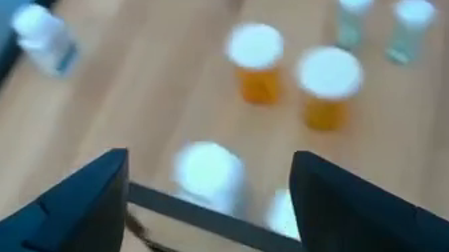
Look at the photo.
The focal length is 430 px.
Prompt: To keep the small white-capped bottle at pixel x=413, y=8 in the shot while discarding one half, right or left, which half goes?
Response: left

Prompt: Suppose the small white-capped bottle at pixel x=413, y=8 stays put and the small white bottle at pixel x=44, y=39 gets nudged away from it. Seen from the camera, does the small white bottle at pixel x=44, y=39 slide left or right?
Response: left

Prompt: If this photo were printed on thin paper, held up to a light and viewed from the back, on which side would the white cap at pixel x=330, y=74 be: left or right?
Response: left

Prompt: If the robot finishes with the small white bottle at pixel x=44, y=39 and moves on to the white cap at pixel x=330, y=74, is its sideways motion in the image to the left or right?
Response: right

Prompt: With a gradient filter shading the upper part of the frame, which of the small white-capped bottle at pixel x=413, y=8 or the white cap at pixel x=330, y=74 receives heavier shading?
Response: the small white-capped bottle

